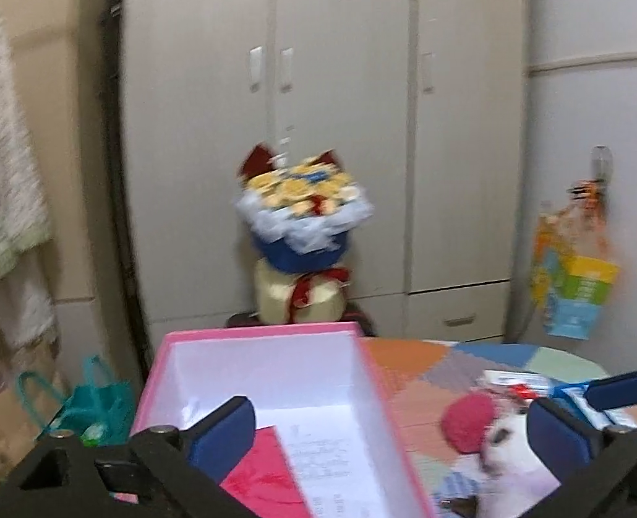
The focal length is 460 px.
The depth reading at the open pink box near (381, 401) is 36.8 cm.
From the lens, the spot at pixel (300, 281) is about 95.5 cm away.
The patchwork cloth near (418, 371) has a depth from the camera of 60.6 cm.
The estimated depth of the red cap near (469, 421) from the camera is 43.3 cm.
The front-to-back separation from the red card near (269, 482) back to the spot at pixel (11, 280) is 61.4 cm.
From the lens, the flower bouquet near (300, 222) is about 84.8 cm away.
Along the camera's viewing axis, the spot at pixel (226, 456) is 11.3 cm out.
